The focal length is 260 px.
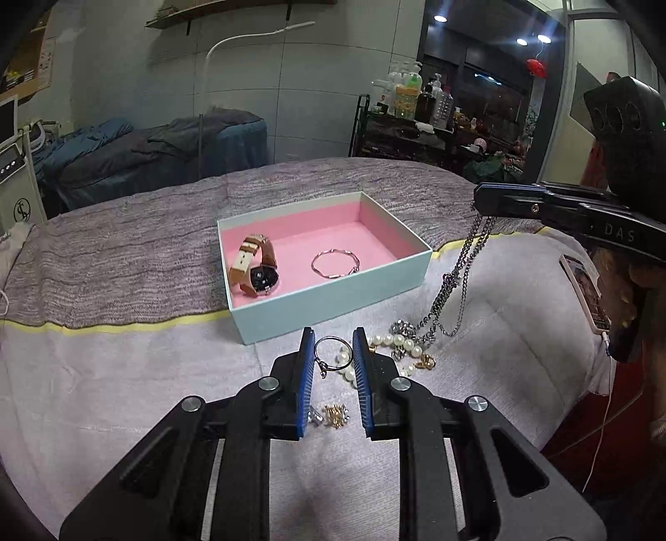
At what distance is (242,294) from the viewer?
257 millimetres

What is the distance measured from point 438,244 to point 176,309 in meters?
0.33

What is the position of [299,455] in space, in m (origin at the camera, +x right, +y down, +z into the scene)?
(-0.023, 0.128, 0.141)

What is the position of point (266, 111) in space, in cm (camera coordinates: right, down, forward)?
(-38.6, -92.5, 126.9)

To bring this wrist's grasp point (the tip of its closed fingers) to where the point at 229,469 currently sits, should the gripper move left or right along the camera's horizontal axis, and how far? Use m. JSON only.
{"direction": "left", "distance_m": 0.025}

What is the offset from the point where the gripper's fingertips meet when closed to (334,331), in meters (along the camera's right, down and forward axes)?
(0.002, 0.023, 0.098)

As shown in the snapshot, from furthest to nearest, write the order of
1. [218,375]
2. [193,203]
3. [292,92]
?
1. [292,92]
2. [193,203]
3. [218,375]

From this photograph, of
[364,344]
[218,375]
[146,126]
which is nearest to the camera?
[364,344]

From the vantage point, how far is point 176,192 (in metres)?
0.45

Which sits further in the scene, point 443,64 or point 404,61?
point 443,64

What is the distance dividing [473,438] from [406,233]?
0.25m

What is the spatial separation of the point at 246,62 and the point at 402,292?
1.57 metres

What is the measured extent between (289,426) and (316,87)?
5.007 feet

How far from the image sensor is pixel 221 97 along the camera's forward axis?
3.959 feet

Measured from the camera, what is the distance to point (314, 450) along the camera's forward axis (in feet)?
0.47

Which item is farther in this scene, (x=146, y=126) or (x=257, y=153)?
(x=146, y=126)

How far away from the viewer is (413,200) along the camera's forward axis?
0.44 meters

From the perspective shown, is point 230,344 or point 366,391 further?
point 230,344

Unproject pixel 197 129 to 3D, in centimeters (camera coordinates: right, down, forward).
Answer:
(-50.2, -52.1, 75.9)

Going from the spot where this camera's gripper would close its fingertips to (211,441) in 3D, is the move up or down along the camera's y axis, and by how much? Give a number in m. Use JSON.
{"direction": "down", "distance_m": 0.018}

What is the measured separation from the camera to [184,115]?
1.27m

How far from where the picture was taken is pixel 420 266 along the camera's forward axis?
25.2 centimetres

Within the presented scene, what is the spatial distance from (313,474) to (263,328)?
125 millimetres

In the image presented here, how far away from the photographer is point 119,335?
19.0 cm

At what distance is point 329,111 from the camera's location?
4.113 ft

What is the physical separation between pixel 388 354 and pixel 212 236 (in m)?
0.28

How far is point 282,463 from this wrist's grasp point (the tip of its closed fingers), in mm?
103
